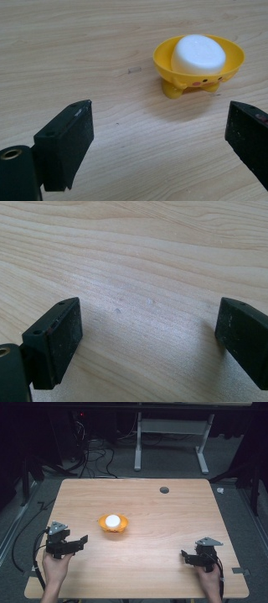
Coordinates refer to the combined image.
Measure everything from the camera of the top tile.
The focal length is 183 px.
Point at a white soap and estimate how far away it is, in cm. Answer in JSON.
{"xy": [197, 53], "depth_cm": 21.9}
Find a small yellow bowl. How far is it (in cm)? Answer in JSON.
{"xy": [233, 67], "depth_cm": 23.6}
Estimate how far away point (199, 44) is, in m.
0.228
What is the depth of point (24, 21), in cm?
31.0
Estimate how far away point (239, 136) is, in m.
0.086
